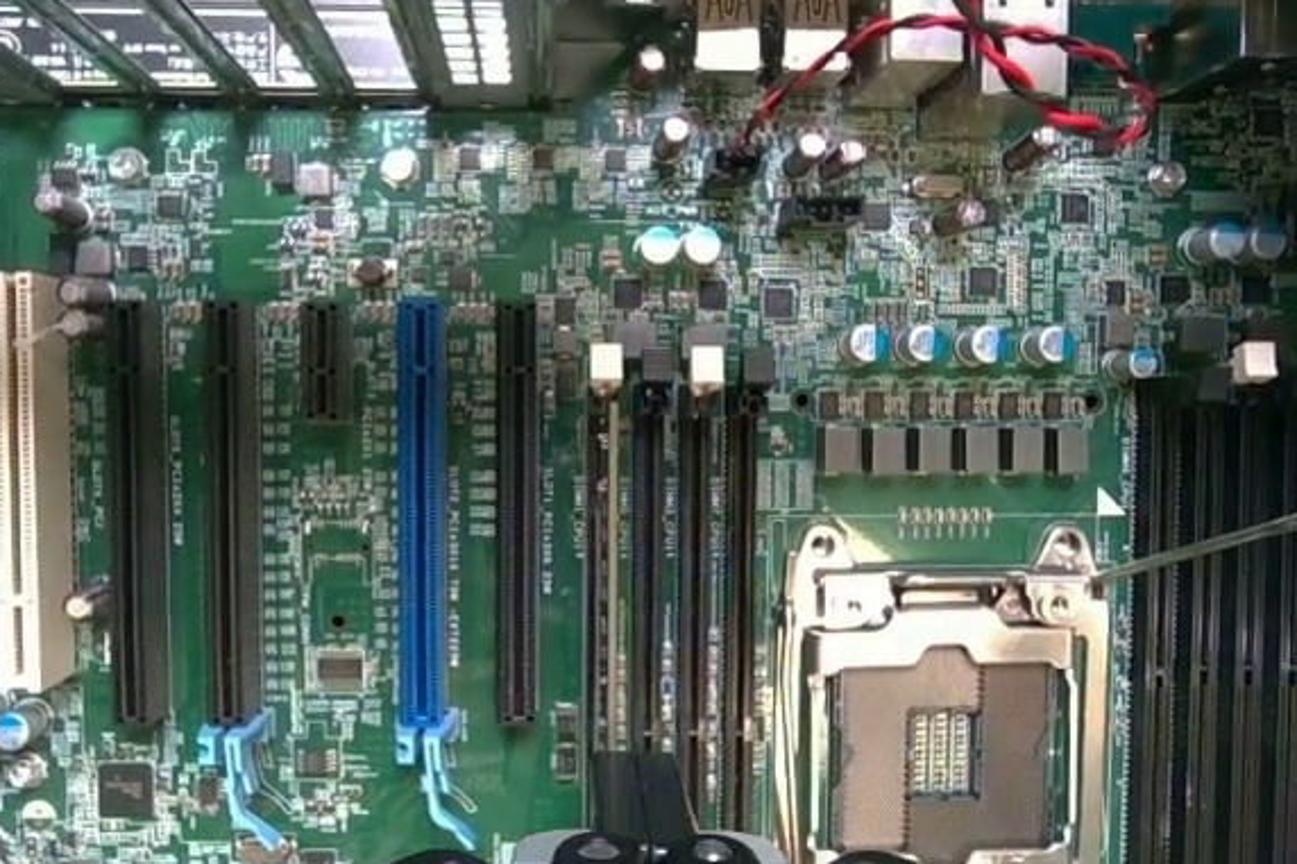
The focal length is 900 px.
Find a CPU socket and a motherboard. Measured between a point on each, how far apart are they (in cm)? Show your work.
CPU socket: at (958, 683), depth ≈ 19.9 cm
Motherboard: at (361, 468), depth ≈ 19.6 cm
Offset in the image plane ≈ 14.2 cm
Depth offset = 19.9 - 19.6 = 0.3 cm
Distance = sqrt(offset in the image plane^2 + depth offset^2) = sqrt(14.2^2 + 0.3^2) = 14.2 cm
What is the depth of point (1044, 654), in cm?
19.7
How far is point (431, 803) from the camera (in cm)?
18.3
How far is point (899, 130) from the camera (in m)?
0.197
